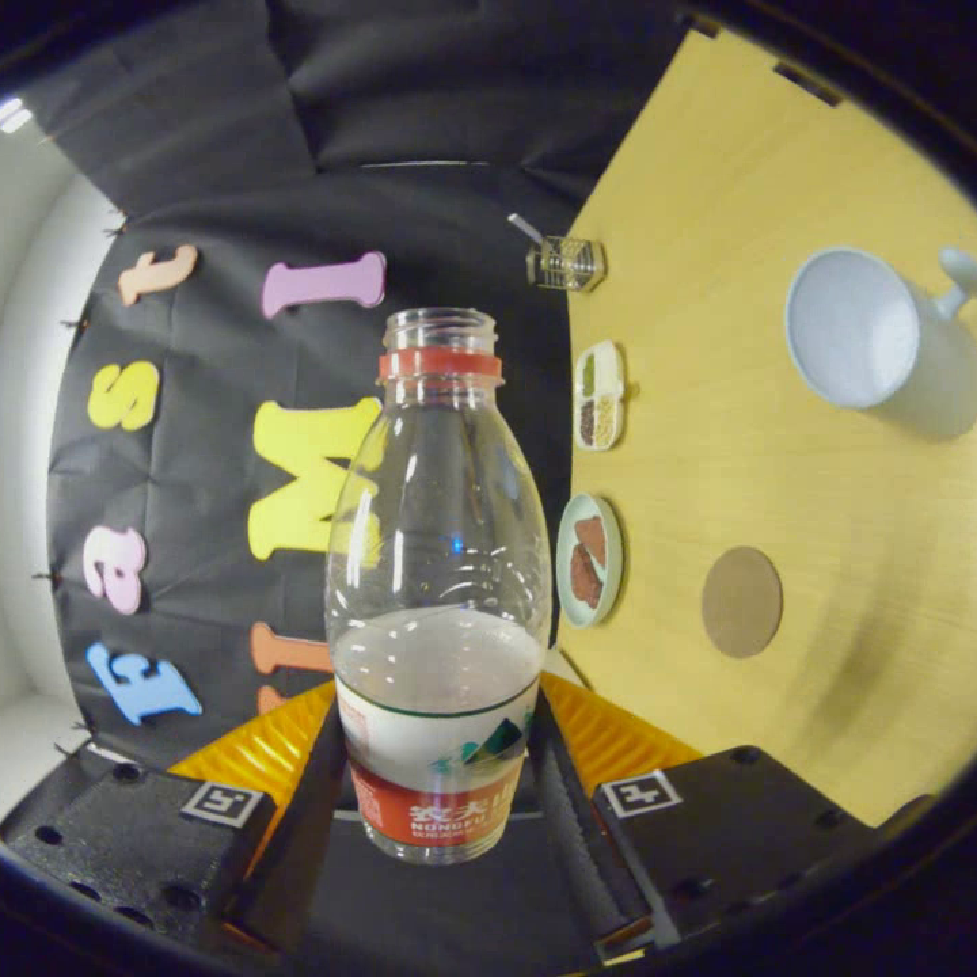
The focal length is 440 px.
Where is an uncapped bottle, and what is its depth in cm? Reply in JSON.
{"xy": [438, 596], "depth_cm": 9.8}
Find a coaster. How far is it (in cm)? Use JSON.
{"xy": [744, 601], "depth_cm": 27.4}
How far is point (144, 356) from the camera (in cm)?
93.6
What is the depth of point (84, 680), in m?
0.95
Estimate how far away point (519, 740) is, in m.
0.11
